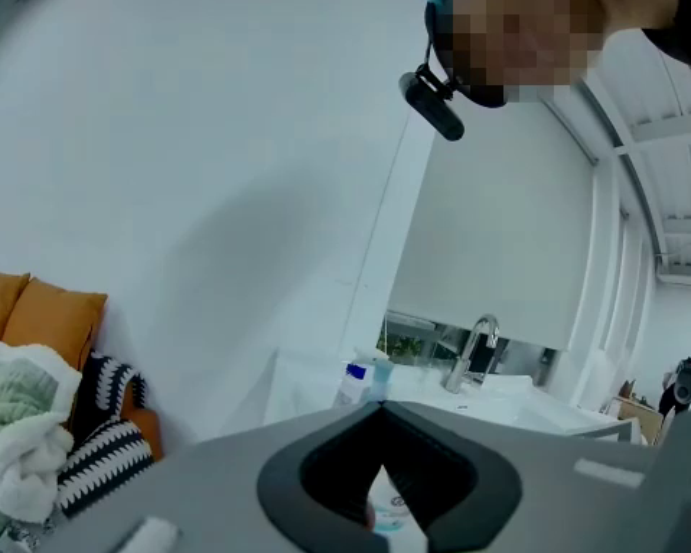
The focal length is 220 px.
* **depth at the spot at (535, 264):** 87 cm.
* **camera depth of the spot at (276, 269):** 50 cm.
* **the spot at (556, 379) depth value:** 105 cm.
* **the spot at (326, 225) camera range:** 52 cm.
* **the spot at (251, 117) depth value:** 47 cm.
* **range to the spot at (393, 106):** 52 cm.
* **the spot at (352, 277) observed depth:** 53 cm.
